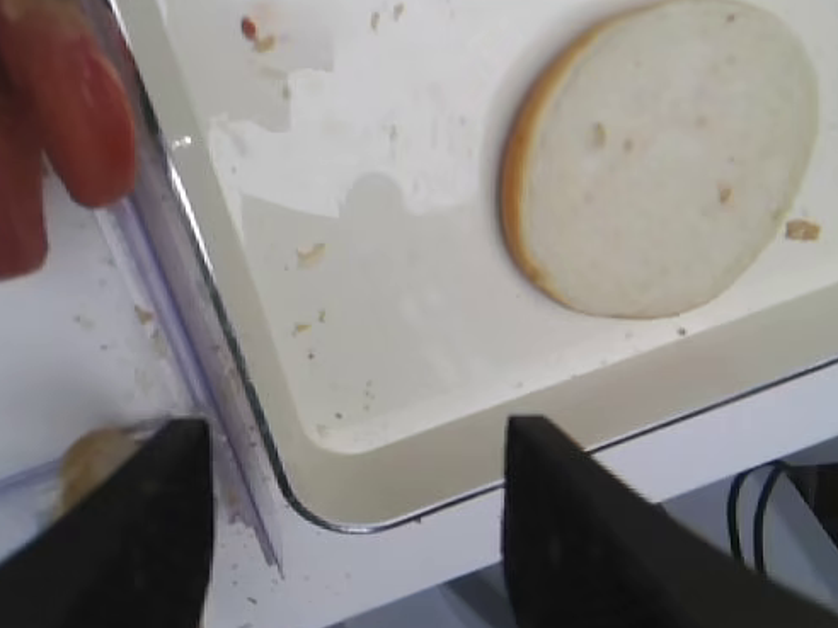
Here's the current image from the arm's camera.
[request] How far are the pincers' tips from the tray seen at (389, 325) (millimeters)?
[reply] About 129 millimeters
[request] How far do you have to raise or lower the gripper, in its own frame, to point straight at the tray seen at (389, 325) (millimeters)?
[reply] Down 32 millimeters
